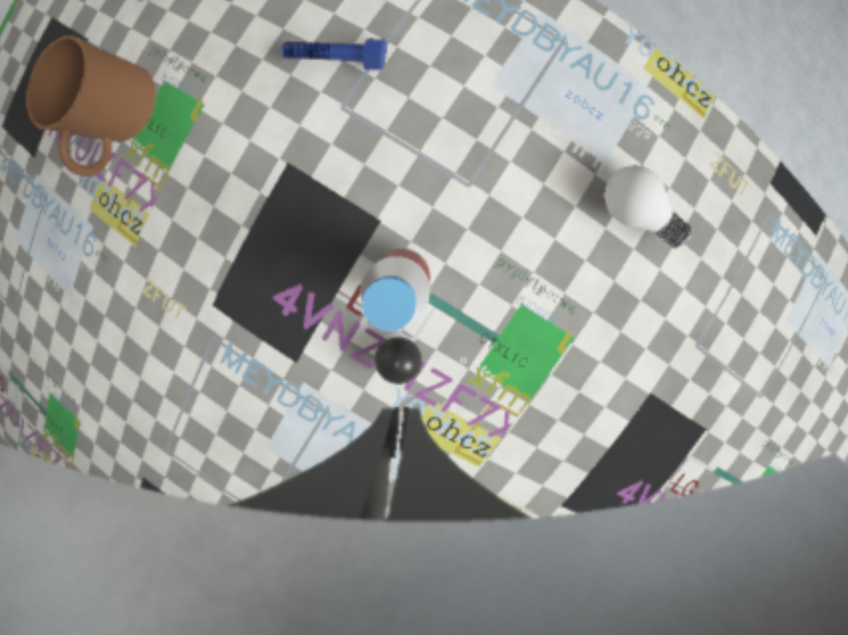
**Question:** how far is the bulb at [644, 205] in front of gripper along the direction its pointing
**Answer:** 0.211 metres

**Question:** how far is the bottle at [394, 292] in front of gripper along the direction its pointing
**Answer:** 0.131 metres

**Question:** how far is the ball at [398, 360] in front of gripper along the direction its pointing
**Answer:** 0.207 metres

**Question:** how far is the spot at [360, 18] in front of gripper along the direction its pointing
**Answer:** 0.279 metres

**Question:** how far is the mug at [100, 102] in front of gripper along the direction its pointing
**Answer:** 0.194 metres

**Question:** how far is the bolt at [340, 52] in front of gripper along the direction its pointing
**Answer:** 0.255 metres

